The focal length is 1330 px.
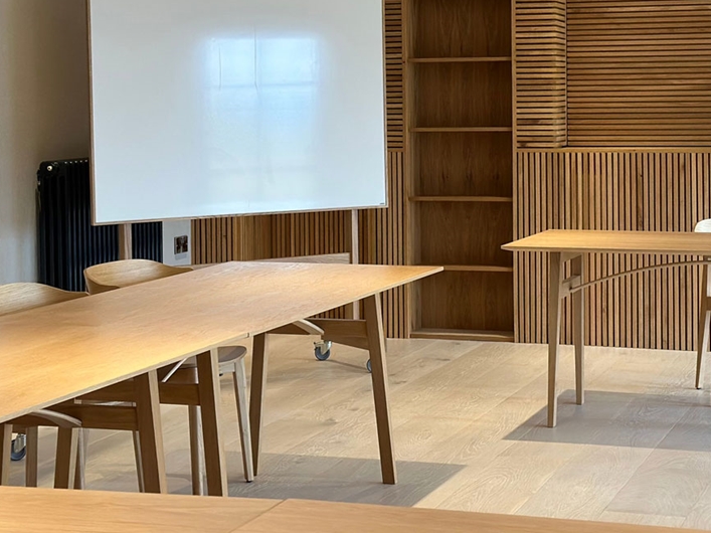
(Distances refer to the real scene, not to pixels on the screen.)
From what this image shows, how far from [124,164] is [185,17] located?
84 cm

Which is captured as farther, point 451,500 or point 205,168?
point 205,168

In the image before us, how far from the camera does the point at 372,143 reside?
24.6ft

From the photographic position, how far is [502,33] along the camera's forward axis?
26.3ft

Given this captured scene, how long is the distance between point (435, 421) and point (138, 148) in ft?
6.89

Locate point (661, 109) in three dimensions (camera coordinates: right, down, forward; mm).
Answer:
(1819, -936, 7845)

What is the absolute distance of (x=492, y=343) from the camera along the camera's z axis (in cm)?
795

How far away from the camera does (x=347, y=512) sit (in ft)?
6.43

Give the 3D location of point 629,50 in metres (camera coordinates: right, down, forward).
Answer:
(1.63, -1.29, 7.86)

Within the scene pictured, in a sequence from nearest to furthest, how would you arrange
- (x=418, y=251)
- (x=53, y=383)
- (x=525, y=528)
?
1. (x=525, y=528)
2. (x=53, y=383)
3. (x=418, y=251)

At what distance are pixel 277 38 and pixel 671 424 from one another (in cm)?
299

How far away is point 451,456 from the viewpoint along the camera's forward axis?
5.33 meters

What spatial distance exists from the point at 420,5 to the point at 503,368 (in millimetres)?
2396

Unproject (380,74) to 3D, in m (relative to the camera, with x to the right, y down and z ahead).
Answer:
(0.14, -1.08, 7.48)

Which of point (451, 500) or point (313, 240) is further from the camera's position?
point (313, 240)

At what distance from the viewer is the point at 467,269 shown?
8.01 meters

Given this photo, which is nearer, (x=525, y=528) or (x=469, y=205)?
(x=525, y=528)

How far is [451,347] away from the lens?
25.8 ft

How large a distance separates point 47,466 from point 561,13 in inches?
163

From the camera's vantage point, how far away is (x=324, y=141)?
289 inches

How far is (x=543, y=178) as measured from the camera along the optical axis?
25.3ft

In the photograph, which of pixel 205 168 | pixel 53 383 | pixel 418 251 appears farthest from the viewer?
pixel 418 251

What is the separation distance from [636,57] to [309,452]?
143 inches
